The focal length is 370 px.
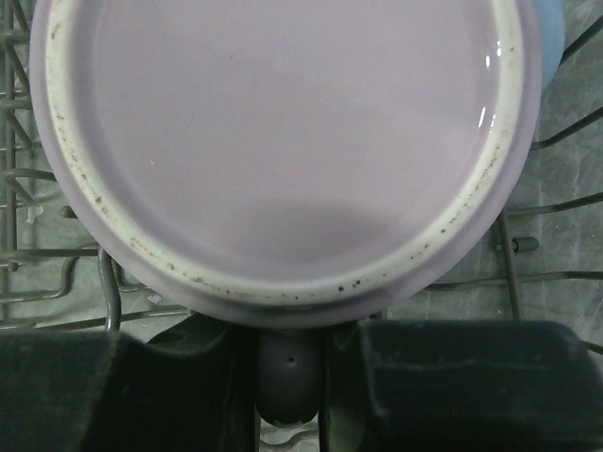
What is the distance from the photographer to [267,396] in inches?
3.21

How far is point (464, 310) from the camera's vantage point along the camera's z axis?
16.1 cm

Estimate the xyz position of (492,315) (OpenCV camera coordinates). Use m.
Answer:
(0.080, 0.040, 0.160)

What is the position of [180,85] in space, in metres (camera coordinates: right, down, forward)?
(-0.025, -0.027, 0.072)

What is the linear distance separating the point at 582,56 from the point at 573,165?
0.052 m

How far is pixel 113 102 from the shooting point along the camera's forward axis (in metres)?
0.071

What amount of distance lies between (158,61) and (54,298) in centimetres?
15.4

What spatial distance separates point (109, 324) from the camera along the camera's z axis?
0.172 meters

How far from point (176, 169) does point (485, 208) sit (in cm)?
6.0

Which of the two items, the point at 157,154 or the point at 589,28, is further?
the point at 589,28

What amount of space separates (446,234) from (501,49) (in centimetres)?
3.7

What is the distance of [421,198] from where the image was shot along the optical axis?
2.79 inches

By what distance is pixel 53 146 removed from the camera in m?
0.070

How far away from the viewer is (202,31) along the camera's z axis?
0.238 feet

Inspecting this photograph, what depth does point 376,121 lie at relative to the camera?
0.235 ft

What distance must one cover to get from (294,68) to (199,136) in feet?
0.075

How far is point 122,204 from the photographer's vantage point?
0.069 meters

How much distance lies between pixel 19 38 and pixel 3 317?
0.464ft

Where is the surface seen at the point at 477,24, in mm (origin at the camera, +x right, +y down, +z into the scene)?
(33, -38, 71)

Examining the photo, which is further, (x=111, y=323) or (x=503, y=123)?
(x=111, y=323)

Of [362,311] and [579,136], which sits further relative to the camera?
[579,136]
